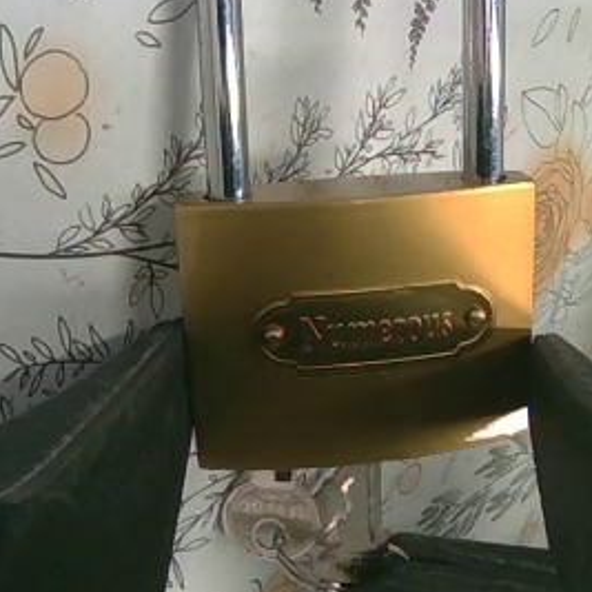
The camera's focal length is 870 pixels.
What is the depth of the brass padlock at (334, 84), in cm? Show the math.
Actual size ~ 4.6 cm
Edge pixels: (203, 92), (502, 74)
Size in pixels = sqrt((502 - 203)**2 + (92 - 74)**2) = 300 px
Depth = focal length * actual size / size in pixels = 870 * 4.6 / 300 = 13.3 cm
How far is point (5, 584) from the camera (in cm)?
7.3
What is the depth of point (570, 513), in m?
0.117
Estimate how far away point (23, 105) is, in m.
0.117
